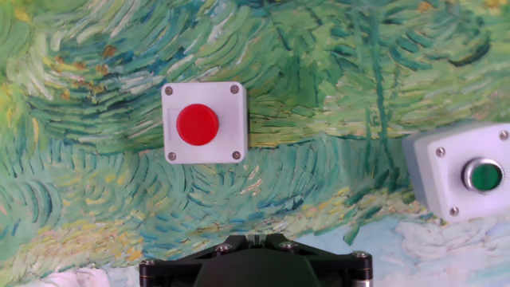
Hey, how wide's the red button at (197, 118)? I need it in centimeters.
approx. 3.4 centimeters
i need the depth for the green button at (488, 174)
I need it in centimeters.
approx. 29.0 centimeters
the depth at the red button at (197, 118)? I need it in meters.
approx. 0.295 meters
